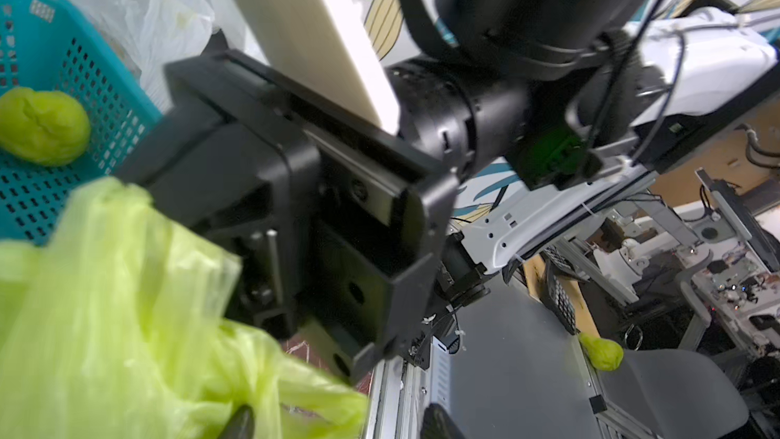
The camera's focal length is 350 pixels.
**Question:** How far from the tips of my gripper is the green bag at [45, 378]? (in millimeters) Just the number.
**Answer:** 66

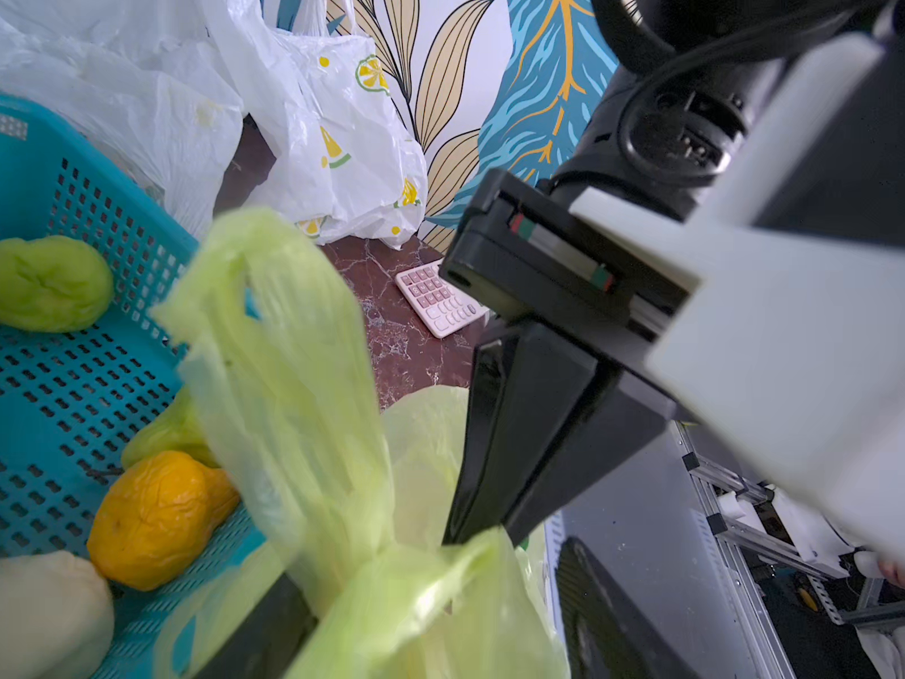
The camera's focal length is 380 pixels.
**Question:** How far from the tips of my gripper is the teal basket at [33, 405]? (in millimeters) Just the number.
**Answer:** 340

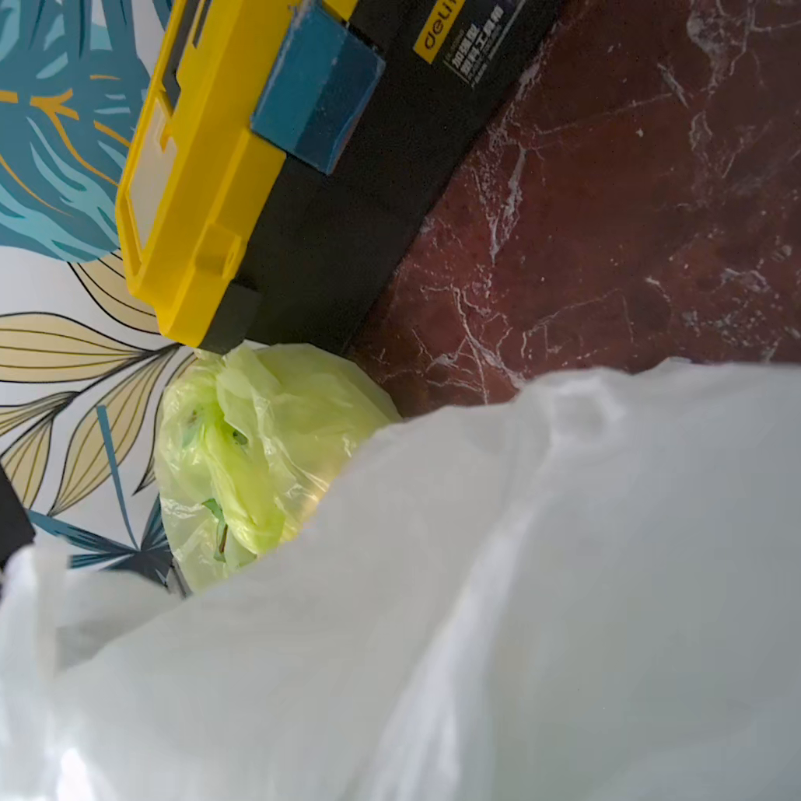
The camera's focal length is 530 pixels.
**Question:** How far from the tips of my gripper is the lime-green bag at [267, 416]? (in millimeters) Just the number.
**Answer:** 248

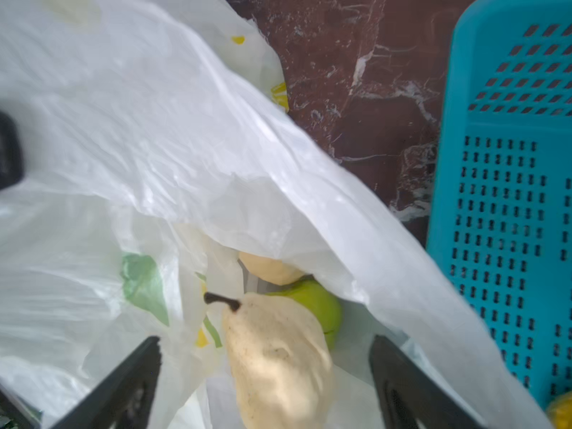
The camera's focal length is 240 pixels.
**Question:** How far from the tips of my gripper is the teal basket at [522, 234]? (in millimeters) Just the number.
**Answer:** 271

